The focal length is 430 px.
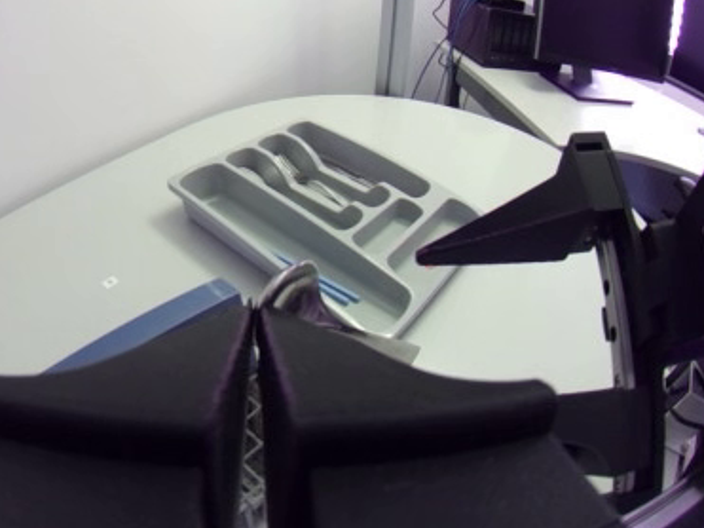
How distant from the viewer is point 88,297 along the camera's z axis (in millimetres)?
441

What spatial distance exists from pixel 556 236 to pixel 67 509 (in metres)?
0.175

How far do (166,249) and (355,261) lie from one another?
0.802ft

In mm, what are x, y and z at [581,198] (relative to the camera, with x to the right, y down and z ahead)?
(93, -22, 153)

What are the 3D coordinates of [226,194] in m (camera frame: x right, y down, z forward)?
(-0.181, -0.100, 0.598)

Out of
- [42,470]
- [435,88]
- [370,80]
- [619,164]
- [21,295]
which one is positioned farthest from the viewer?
[435,88]

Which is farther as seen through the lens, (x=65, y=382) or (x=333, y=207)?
(x=333, y=207)

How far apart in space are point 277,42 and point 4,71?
0.623 m

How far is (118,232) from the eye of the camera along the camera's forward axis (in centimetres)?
52.9

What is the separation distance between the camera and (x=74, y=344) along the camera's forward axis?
1.289 ft

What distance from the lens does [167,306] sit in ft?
0.640

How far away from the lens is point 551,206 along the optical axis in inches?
6.22

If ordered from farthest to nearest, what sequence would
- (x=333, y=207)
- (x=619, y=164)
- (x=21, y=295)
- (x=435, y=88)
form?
(x=435, y=88), (x=333, y=207), (x=21, y=295), (x=619, y=164)

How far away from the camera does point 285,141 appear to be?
2.152ft

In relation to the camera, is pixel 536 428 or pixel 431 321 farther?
pixel 431 321

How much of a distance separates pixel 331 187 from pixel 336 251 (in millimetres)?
166

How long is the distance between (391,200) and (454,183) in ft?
0.616

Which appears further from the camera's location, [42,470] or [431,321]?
[431,321]

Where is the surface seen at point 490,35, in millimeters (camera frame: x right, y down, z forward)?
(467, -677, 1159)

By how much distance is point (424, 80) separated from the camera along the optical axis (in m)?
1.564

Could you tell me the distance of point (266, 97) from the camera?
953 mm

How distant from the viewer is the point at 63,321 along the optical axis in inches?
16.12

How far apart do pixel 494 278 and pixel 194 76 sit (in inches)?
25.62
